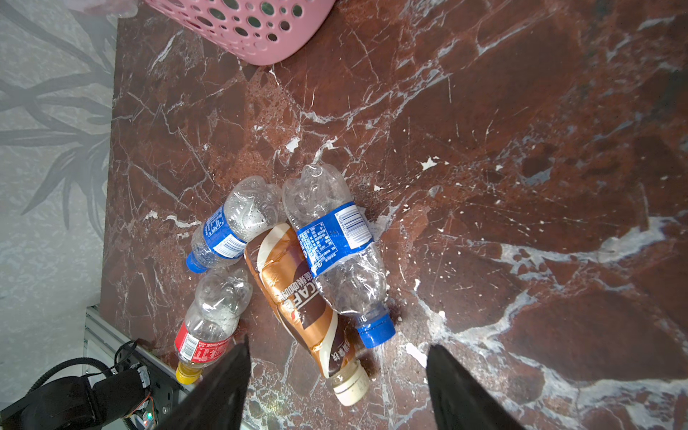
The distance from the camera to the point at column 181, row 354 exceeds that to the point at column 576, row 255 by 0.121 metres.
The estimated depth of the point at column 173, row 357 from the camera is 0.402 metres.
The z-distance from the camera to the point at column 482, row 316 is 0.189 metres.
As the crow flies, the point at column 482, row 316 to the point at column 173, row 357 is 0.462 metres.
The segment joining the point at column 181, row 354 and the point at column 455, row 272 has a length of 0.311 metres.
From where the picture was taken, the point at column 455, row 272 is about 0.199 metres away.
